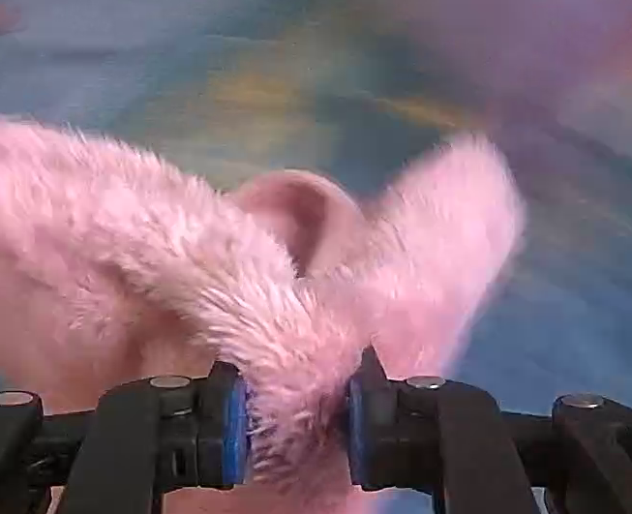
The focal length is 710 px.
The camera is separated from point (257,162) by 51 cm.
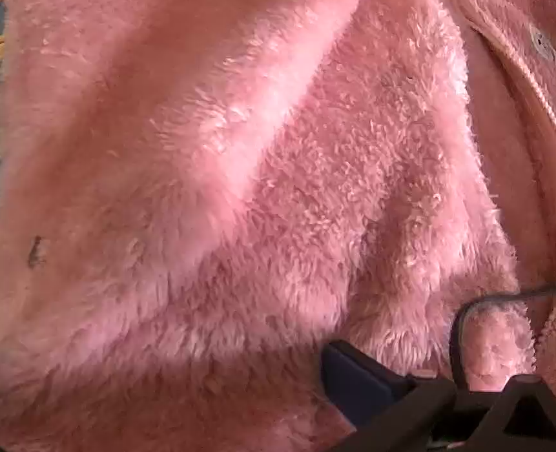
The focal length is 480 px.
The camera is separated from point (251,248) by 14 cm.
